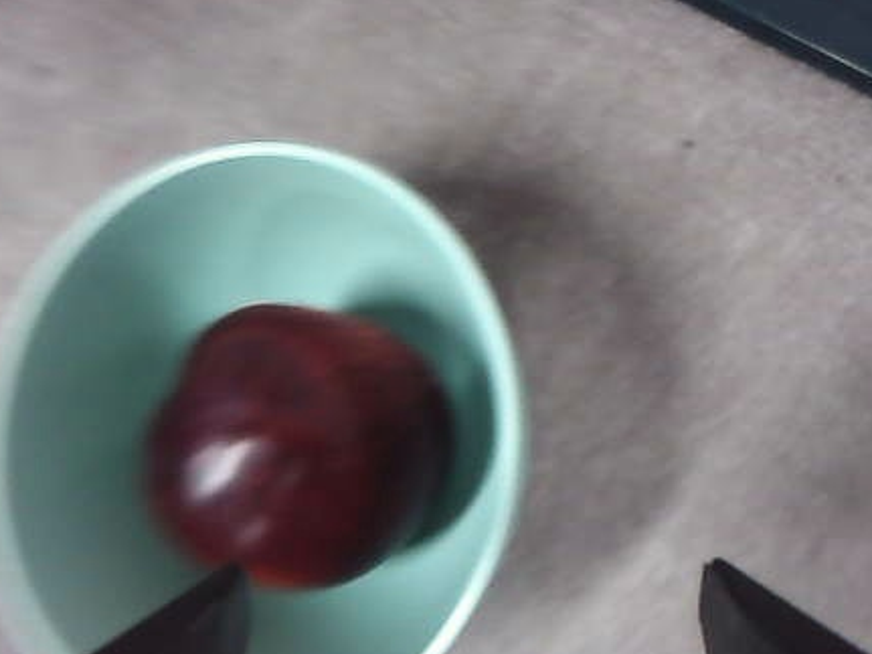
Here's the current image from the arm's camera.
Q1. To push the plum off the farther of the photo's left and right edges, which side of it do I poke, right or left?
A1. Left.

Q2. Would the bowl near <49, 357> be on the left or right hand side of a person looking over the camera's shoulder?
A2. Left.

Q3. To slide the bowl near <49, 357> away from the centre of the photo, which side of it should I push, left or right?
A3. Right.

